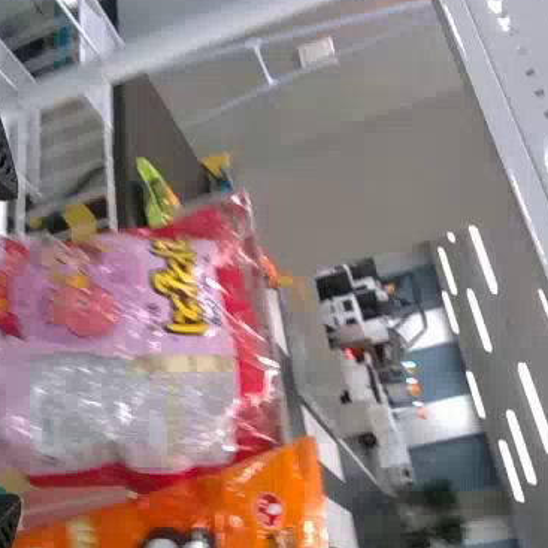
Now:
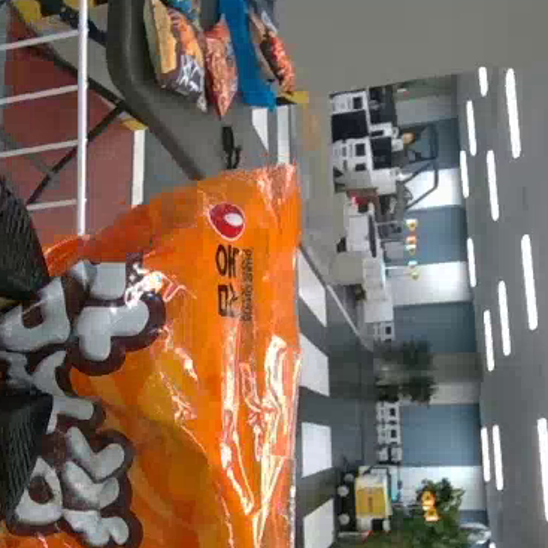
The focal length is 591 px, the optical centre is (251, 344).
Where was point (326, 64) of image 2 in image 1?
[304, 251]
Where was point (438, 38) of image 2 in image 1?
[398, 217]
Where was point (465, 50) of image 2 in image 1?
[423, 223]
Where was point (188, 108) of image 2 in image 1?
hidden
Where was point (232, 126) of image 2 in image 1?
hidden
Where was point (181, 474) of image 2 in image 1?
out of view
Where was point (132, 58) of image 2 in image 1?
hidden
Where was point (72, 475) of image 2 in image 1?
out of view
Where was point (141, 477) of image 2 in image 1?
out of view
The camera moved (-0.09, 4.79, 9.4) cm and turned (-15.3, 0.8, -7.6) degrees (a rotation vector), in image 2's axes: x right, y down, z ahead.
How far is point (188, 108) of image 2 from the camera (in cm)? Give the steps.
Match in image 1: hidden, so can't triangulate
Depth by eye ≈ 114.4 cm
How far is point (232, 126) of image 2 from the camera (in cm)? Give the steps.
Match in image 1: hidden, so can't triangulate
Depth by eye ≈ 140.0 cm
